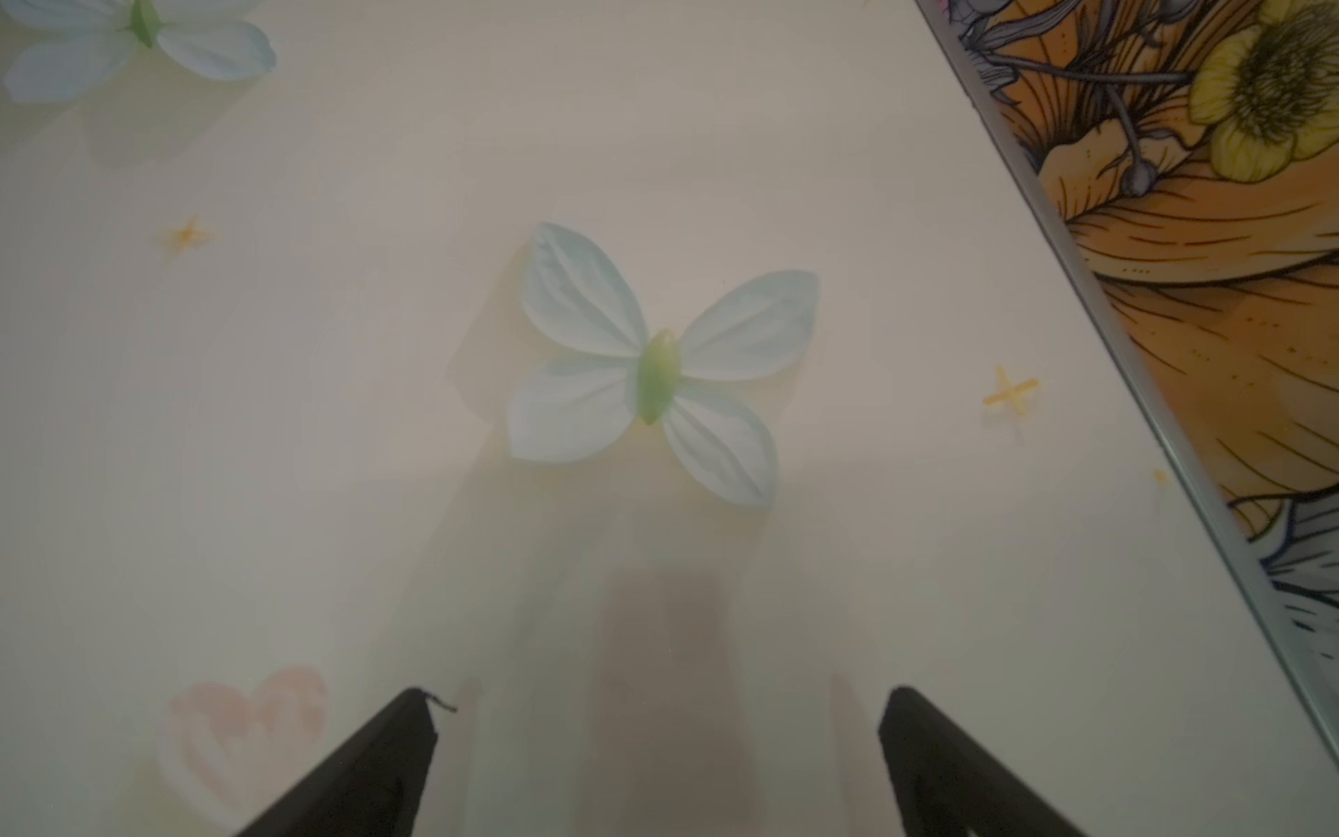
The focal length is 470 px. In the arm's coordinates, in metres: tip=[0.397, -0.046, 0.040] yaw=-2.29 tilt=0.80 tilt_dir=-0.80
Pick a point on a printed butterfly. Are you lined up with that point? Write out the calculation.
Printed butterfly: at (579, 399)
Where the gripper would land, going straight down: (652, 678)
Error right in the picture ≈ -0.025 m
Error up in the picture ≈ 0.075 m
Picture right, in the arm's axes = (cos(yaw), sin(yaw)) = (cos(-2.29), sin(-2.29)) = (-0.659, -0.752)
Picture up, in the arm's axes = (-sin(yaw), cos(yaw)) = (0.752, -0.659)
Move = error right × picture right + error up × picture up = -0.025 × (-0.659, -0.752) + 0.075 × (0.752, -0.659) = (0.073, -0.031) m
Goal = tip + move = (0.397, -0.046) + (0.073, -0.031) = (0.470, -0.077) m
Distance to move = √(0.073² + (-0.031)²) = 0.079 m
Lined up (within 0.02 m)? 0.079 ≥ 0.02, so no
